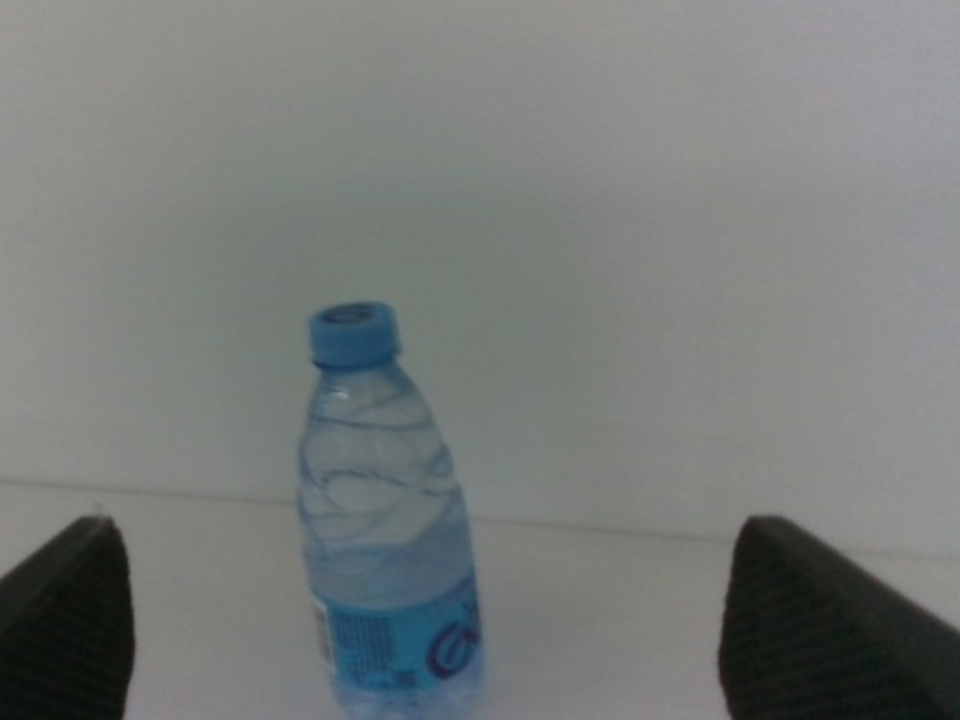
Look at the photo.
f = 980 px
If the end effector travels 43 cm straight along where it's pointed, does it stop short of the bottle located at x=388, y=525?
No
